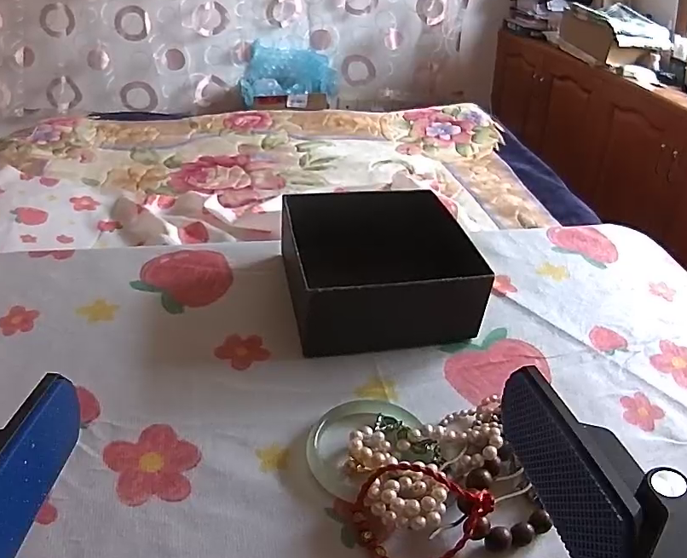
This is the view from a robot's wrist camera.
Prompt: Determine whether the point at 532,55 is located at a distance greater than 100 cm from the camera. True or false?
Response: true

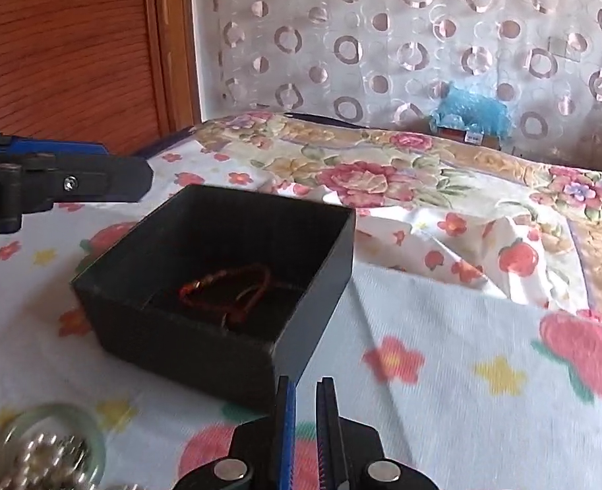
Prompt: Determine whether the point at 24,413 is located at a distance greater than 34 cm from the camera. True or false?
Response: false

